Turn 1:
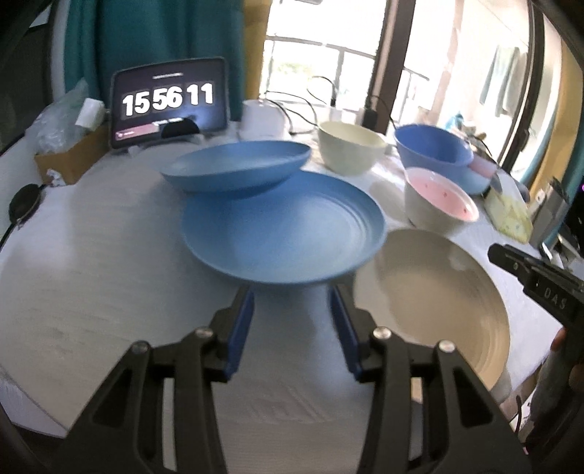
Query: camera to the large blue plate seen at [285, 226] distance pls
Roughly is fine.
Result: approx. 22 centimeters
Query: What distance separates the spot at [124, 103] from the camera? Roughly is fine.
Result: approx. 28 centimeters
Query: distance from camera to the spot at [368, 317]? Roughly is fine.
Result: approx. 9 centimeters
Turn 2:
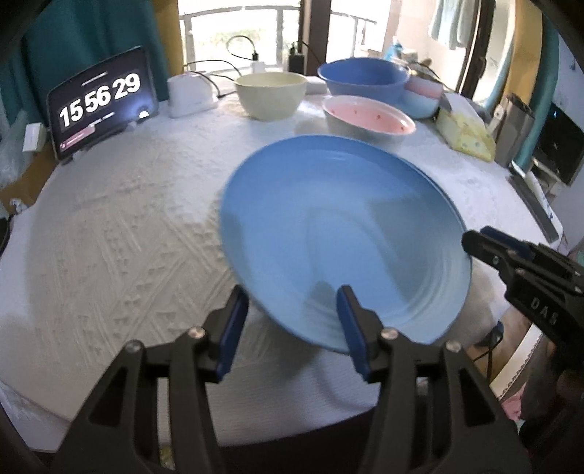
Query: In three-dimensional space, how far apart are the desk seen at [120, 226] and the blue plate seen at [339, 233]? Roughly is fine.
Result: approx. 21 centimeters
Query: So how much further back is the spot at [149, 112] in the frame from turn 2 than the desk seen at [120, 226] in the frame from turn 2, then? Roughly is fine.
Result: approx. 15 centimeters
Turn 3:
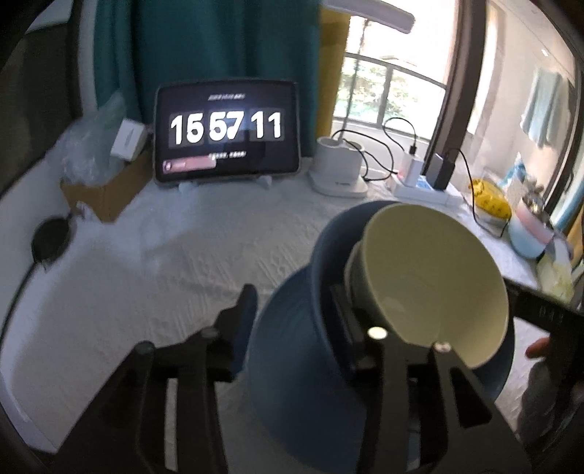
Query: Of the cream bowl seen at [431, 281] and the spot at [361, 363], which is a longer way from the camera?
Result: the cream bowl seen at [431, 281]
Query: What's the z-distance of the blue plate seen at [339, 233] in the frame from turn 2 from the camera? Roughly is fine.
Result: approx. 16 centimeters
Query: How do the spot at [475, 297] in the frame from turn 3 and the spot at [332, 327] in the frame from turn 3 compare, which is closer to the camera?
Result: the spot at [332, 327] in the frame from turn 3
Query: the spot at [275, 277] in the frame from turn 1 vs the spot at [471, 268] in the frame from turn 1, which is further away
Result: the spot at [471, 268] in the frame from turn 1
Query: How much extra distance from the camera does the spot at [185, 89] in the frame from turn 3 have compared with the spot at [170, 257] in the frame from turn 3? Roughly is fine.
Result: approx. 5 centimeters
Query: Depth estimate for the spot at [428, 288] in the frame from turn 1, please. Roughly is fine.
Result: approx. 20 centimeters
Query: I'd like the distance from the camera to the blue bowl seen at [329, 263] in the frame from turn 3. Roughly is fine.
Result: approx. 13 centimeters
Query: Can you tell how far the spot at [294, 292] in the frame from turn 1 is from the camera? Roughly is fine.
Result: approx. 18 centimeters
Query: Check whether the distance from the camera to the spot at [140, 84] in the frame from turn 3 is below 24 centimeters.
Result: no
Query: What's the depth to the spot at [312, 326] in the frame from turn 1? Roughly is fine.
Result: approx. 16 centimeters
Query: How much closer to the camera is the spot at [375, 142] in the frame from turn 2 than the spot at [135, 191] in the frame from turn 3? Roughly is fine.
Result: 9 centimeters
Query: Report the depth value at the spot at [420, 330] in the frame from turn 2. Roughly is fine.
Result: approx. 11 centimeters
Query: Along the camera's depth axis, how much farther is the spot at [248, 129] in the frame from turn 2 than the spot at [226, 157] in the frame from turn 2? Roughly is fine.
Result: approx. 5 centimeters
